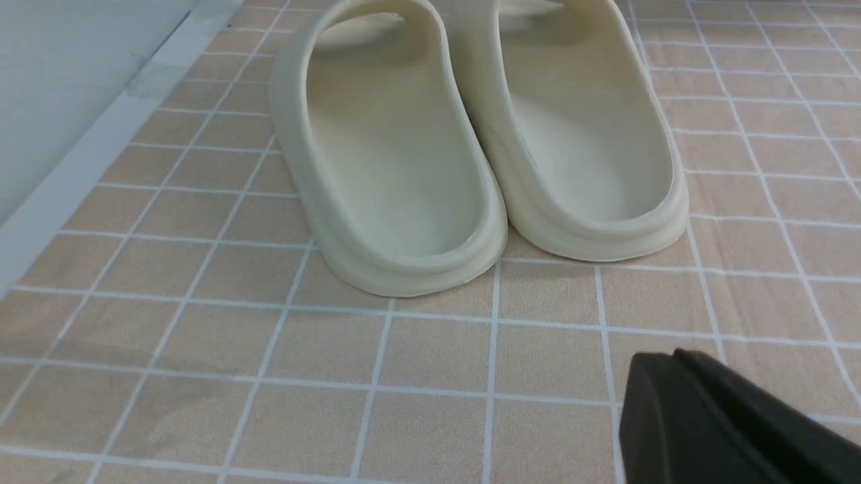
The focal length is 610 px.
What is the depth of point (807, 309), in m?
0.272
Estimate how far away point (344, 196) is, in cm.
29.8
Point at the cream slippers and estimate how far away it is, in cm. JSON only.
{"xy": [470, 134], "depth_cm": 30.7}
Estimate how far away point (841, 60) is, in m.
0.429
